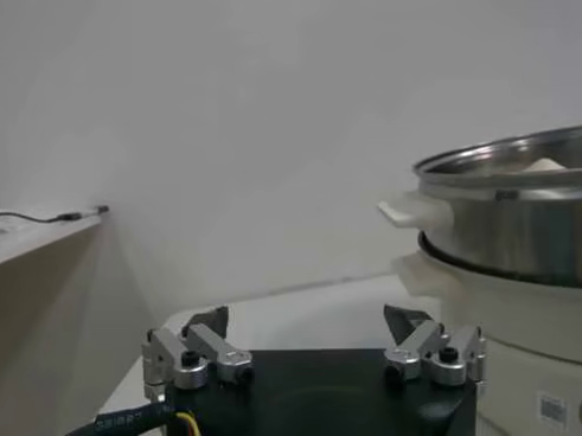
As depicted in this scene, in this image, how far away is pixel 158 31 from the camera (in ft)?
2.128

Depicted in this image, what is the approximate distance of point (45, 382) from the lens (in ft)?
2.633

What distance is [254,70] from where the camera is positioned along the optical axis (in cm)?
65.4

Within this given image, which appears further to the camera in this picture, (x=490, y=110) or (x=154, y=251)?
(x=154, y=251)

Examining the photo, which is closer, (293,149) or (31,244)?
(31,244)

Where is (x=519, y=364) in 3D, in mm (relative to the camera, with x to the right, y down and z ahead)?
(166, 106, 280)

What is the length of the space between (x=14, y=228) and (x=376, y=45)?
2.284 feet

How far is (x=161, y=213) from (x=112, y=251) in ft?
0.416

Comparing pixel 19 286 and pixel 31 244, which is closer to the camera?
pixel 31 244

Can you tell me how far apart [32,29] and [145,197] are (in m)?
0.338

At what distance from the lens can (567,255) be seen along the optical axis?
0.776 ft

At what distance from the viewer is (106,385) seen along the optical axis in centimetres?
79.7

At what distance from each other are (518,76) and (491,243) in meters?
0.494

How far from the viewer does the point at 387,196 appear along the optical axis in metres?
0.688

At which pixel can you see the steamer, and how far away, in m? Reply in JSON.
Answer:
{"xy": [550, 226], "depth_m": 0.239}

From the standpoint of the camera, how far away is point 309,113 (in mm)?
665

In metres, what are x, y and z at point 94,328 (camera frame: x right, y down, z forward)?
(-0.395, 0.222, 0.771)

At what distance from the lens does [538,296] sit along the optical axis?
25.4 centimetres
